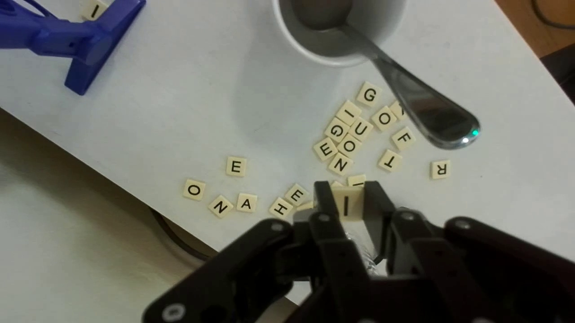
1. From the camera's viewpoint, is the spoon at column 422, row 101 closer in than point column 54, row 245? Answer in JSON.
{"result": true}
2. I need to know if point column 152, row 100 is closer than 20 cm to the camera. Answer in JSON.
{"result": false}
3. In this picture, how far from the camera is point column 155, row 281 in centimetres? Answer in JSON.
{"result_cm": 36.4}
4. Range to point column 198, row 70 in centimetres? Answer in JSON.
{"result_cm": 29.0}
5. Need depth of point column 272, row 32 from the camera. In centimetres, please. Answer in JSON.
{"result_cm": 28.4}
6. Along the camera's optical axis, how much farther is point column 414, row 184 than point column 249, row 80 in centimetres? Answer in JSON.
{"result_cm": 4.9}
